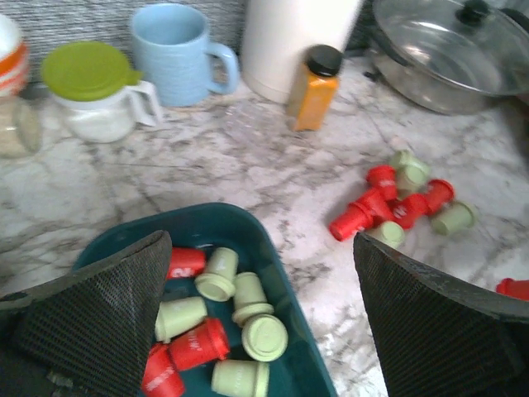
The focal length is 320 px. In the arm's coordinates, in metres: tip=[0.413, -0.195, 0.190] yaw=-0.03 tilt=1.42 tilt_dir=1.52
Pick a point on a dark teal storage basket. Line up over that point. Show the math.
Dark teal storage basket: pixel (204, 227)
Where the gripper would land: (224, 318)
Error right in the image ≈ -0.026 m
Error up in the image ≈ 0.077 m
Image right, in the arm's axes = (cos(yaw), sin(yaw)) = (cos(-0.03), sin(-0.03)) = (1.000, -0.030)
Image up, in the arm's axes = (-sin(yaw), cos(yaw)) = (0.030, 1.000)
Move = error right × image right + error up × image up = -0.026 × (1.000, -0.030) + 0.077 × (0.030, 1.000) = (-0.024, 0.078) m
Target = tip + move = (0.413, -0.195) + (-0.024, 0.078) = (0.389, -0.117) m
Length of the move = √((-0.024)² + 0.078²) = 0.082 m
Lined up before the move (within 0.02 m)? 0.082 ≥ 0.02, so no
